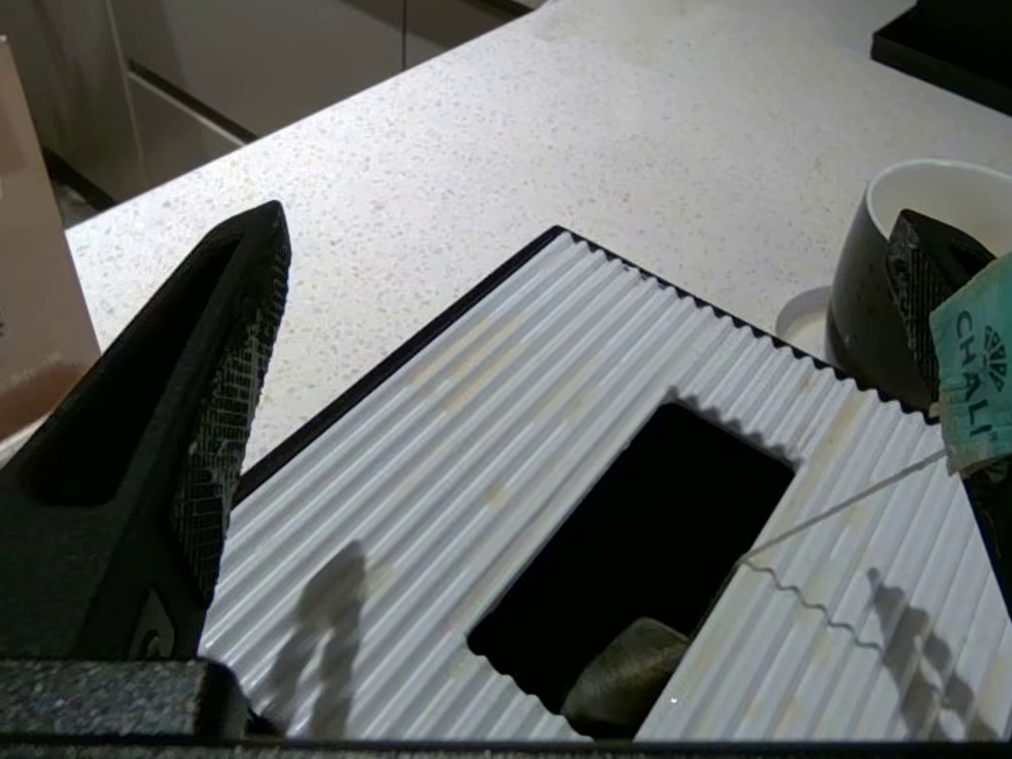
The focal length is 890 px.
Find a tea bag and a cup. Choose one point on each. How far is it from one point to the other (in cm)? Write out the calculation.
Tea bag: pixel (627, 669), depth ≈ 14.6 cm
Cup: pixel (869, 316), depth ≈ 34.9 cm
Offset in the image plane ≈ 13.1 cm
Depth offset = 34.9 − 14.6 = 20.3 cm
Total distance = √(offset in the image plane² + depth offset²) = √(13.1² + 20.3²) = 24.2 cm
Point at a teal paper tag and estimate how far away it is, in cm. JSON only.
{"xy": [999, 363], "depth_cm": 9.9}
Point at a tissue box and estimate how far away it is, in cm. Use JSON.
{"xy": [463, 420], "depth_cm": 17.6}
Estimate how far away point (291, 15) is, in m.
1.026
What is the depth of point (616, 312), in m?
0.203
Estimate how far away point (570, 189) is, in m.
0.504
